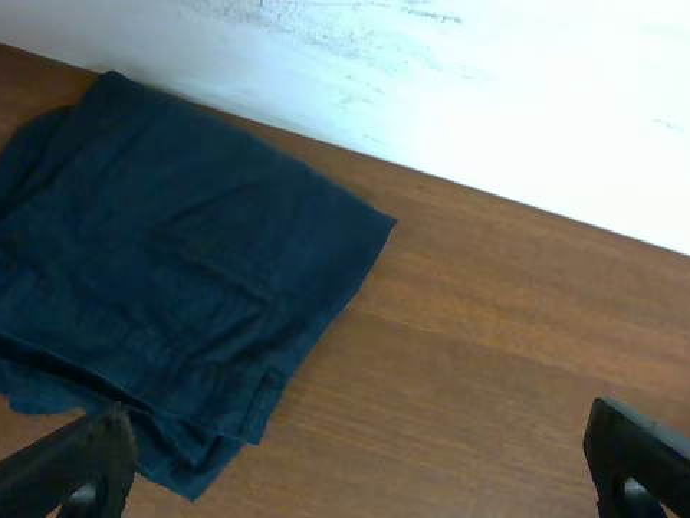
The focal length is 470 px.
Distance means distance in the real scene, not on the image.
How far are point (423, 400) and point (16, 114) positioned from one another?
430 millimetres

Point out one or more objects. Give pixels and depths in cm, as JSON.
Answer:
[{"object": "folded shorts", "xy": [148, 288], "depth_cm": 34.3}]

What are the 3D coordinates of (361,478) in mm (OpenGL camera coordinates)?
(13, -167, -353)

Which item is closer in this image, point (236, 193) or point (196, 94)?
point (236, 193)

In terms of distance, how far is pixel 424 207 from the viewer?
43.7cm

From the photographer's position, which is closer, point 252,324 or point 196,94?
point 252,324

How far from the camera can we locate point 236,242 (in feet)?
1.168

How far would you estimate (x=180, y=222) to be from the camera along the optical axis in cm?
35.9

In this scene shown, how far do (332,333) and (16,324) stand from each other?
0.217 metres

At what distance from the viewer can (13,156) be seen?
382mm

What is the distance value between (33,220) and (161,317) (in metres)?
0.110

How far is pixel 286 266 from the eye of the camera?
13.97 inches

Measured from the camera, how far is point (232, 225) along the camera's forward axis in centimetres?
36.1

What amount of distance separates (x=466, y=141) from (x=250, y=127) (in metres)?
0.199

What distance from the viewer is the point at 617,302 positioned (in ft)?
1.411

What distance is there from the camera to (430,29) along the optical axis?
0.297 metres

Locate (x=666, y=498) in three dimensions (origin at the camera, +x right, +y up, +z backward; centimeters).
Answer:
(5.0, -3.7, -6.9)
